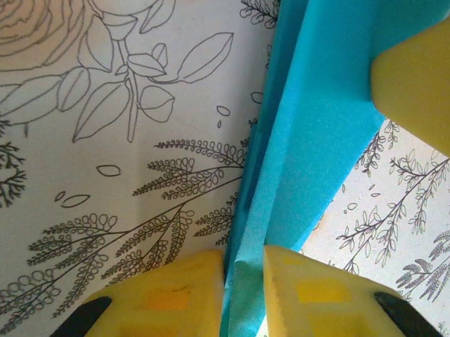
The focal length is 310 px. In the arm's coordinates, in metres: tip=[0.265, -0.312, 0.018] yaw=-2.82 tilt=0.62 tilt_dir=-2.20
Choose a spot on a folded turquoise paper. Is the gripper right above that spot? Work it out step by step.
Folded turquoise paper: pixel (327, 79)
Spot straight below the gripper: (242, 261)
Error right in the picture ≈ 0.025 m
Error up in the picture ≈ 0.055 m
Picture right, in the arm's axes = (cos(yaw), sin(yaw)) = (cos(-2.82), sin(-2.82)) = (-0.949, -0.316)
Picture up, in the arm's axes = (-sin(yaw), cos(yaw)) = (0.316, -0.949)
Move = error right × picture right + error up × picture up = 0.025 × (-0.949, -0.316) + 0.055 × (0.316, -0.949) = (-0.006, -0.060) m
Target = tip + move = (0.265, -0.312) + (-0.006, -0.060) = (0.259, -0.372) m
Distance to move = √((-0.006)² + (-0.060)²) = 0.060 m
Lined up (within 0.02 m)? 0.060 ≥ 0.02, so no
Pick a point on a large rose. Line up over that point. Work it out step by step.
Large rose: pixel (30, 2)
Spot straight below the gripper: (242, 261)
Error right in the picture ≈ -0.049 m
Error up in the picture ≈ 0.069 m
Picture right, in the arm's axes = (cos(yaw), sin(yaw)) = (cos(-2.82), sin(-2.82)) = (-0.949, -0.316)
Picture up, in the arm's axes = (-sin(yaw), cos(yaw)) = (0.316, -0.949)
Move = error right × picture right + error up × picture up = -0.049 × (-0.949, -0.316) + 0.069 × (0.316, -0.949) = (0.068, -0.050) m
Target = tip + move = (0.265, -0.312) + (0.068, -0.050) = (0.333, -0.362) m
Distance to move = √(0.068² + (-0.050)²) = 0.084 m
Lined up already (within 0.02 m)? 0.084 ≥ 0.02, so no
